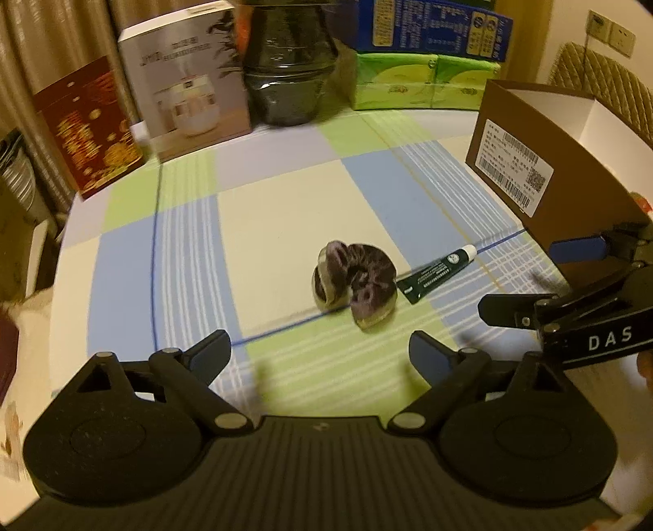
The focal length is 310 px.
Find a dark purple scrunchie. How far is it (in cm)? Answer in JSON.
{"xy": [355, 282], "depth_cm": 21.5}
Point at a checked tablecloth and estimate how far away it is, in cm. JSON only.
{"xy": [286, 213], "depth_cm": 29.2}
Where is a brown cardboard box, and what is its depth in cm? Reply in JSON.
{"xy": [543, 188], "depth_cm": 23.5}
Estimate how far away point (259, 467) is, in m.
0.046
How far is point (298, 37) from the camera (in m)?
0.292
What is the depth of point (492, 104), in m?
0.257
